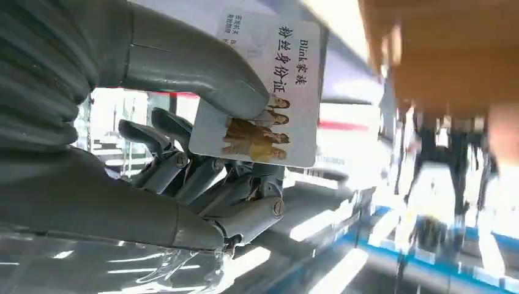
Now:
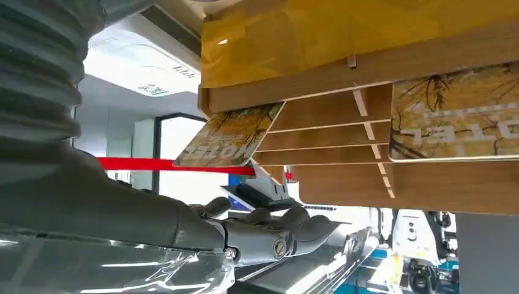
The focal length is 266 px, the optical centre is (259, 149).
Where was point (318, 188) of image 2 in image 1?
[425, 92]
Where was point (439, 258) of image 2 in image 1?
[455, 218]
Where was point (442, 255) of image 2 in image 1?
[459, 216]
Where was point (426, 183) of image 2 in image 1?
out of view
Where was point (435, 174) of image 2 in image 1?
out of view
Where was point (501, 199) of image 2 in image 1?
out of view
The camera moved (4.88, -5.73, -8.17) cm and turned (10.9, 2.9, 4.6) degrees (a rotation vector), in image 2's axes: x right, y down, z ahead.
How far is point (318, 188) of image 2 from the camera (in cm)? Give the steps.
Same point in image 1: (425, 92)
Lens distortion: small
With the camera's turn undone = (425, 92) rotated by (-10.9, -2.9, -4.6) degrees = (400, 132)
Disparity in x = 400 - 318 = 82 px
Pixels from centre = 400 - 259 = 141 px
Depth = (focal length × move right - pixels from centre × move ahead) / disparity = (266 × 4.88 - 141 × (-8.17)) / 82 = (1298.08 - (-1151.97)) / 82 = 2450.05 / 82 = 29.9 cm
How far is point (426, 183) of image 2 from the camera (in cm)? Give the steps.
Same point in image 1: out of view, so can't triangulate
Depth by eye ≈ 24.6 cm
